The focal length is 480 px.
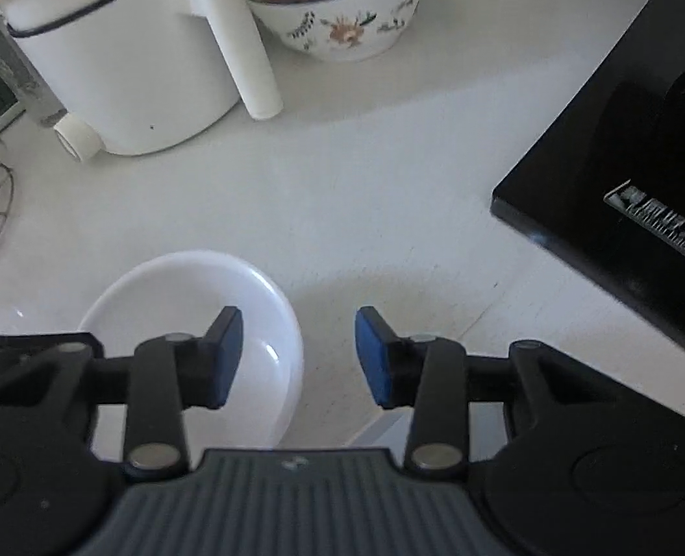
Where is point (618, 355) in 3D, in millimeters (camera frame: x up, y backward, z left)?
(-43, -204, -134)

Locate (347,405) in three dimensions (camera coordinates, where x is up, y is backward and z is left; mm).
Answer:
(-60, -220, -3)

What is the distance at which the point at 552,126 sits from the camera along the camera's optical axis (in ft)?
0.85

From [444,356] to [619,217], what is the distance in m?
0.19

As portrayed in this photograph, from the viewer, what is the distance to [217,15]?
22.6cm

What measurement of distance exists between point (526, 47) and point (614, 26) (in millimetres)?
93

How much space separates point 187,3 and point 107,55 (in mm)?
64

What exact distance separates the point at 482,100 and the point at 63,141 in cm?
31.0

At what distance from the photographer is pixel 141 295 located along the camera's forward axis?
223 mm

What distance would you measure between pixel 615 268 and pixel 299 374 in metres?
0.16

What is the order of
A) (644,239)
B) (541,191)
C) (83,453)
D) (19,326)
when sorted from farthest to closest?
(19,326)
(541,191)
(644,239)
(83,453)

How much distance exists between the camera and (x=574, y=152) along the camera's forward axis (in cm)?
24.6

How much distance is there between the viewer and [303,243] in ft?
0.88

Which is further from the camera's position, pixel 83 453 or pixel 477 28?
pixel 477 28

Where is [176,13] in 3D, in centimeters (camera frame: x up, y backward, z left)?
(16.1, -24.8, 10.1)

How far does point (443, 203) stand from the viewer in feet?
0.86

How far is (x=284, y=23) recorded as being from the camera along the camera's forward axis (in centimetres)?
28.6

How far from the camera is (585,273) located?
0.22 m

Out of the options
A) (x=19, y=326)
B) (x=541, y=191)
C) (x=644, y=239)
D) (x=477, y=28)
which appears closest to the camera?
(x=644, y=239)

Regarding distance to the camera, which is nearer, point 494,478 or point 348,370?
point 494,478

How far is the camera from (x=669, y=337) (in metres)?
0.20

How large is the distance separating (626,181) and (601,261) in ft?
0.18

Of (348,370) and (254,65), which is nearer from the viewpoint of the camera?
(348,370)
